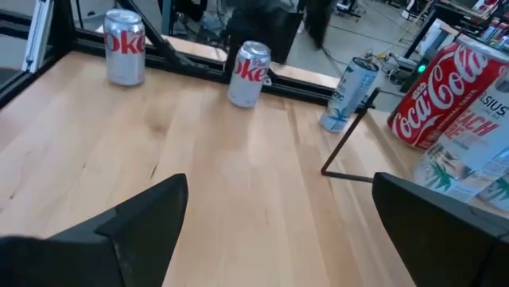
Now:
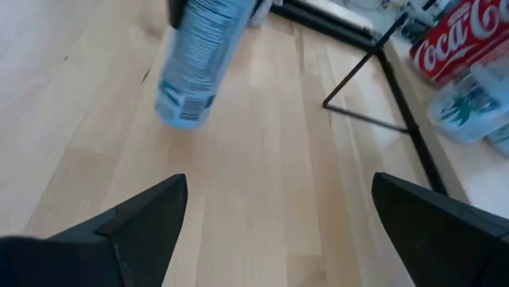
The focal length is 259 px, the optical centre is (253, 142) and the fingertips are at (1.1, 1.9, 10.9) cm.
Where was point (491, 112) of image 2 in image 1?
[469, 177]
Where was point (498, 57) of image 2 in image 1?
[458, 130]
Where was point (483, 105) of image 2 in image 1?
[459, 172]
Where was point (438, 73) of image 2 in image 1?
[416, 140]
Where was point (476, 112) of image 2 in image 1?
[455, 179]
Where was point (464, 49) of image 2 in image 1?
[432, 119]
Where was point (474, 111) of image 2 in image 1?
[452, 178]
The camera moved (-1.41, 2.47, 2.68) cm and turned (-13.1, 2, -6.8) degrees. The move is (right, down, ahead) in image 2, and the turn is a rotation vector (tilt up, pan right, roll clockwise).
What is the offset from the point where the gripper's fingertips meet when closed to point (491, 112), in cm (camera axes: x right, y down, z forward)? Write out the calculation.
In image 1: (469, 177)
Lens distortion: small
With the camera's turn undone = (469, 177) rotated by (13.1, -2, 6.8) degrees = (449, 141)
Shift in x = 449 - 491 = -42 px
Pixels from centre = 449 - 253 = 196 px
Depth = (focal length × move right - pixels from centre × move ahead) / shift = (259 × (-1.41) - 196 × 2.68) / (-42) = (-365.19 - 525.28) / (-42) = -890.47 / (-42) = 21.2 cm
Right of the camera ≈ 19.8 cm
Down from the camera ≈ -2.5 cm
From the fingertips = (right, down, depth) - fingertips = (19.8, -2.5, 21.2) - (1.1, 1.9, 10.9) = (18.7, -4.4, 10.3) cm
Between the fingers? no
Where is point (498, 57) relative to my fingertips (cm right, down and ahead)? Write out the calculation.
In image 1: (458, 130)
Lens distortion: small
With the camera's turn undone = (458, 130) rotated by (13.1, -2, 6.8) degrees = (452, 95)
Shift in x = 452 - 498 = -46 px
Pixels from centre = 452 - 253 = 199 px
Depth = (focal length × move right - pixels from centre × move ahead) / shift = (259 × (-1.41) - 199 × 2.68) / (-46) = (-365.19 - 533.32) / (-46) = -898.51 / (-46) = 19.5 cm
Right of the camera ≈ 18.7 cm
Down from the camera ≈ -6.4 cm
From the fingertips = (right, down, depth) - fingertips = (18.7, -6.4, 19.5) - (1.1, 1.9, 10.9) = (17.6, -8.3, 8.6) cm
Between the fingers? no
